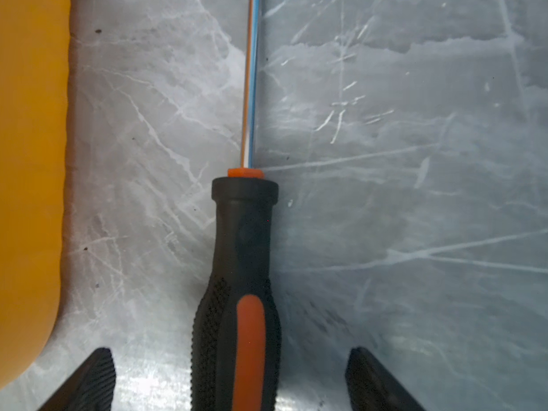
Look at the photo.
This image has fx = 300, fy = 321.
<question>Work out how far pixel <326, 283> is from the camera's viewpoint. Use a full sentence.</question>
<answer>From the lens, pixel <326, 283> is about 4.7 inches away.</answer>
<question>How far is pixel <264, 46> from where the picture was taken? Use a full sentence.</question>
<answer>Pixel <264, 46> is at a depth of 4.9 inches.</answer>
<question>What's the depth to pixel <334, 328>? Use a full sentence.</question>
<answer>Seen from the camera, pixel <334, 328> lies at a depth of 4.7 inches.</answer>
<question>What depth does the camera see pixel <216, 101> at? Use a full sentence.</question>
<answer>Pixel <216, 101> is at a depth of 5.0 inches.</answer>
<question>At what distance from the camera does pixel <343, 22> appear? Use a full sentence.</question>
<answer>Relative to the camera, pixel <343, 22> sits at a depth of 4.8 inches.</answer>
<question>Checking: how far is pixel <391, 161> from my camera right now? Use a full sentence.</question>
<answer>The range from the camera to pixel <391, 161> is 4.7 inches.</answer>
